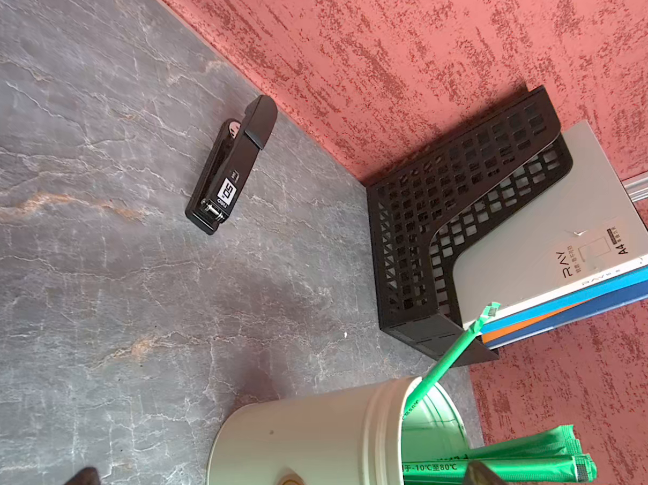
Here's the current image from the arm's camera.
Prompt: If you trim the photo inward from its right edge, which gets cut off first, the straw at (466,341) or the black stapler at (244,136)? Answer in JSON.
Response: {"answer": "the straw"}

Prompt: If I push the straw at (466,341) from its left side, will it move toward the centre or away from the centre of the photo? Answer in JSON.
Response: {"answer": "away from the centre"}

Prompt: First claim: the black stapler at (244,136) is not nearer the camera than the straw at (466,341). Second claim: the straw at (466,341) is not nearer the camera than the black stapler at (244,136). Which is mistaken, the first claim or the second claim? Answer in JSON.
Response: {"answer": "the second claim"}

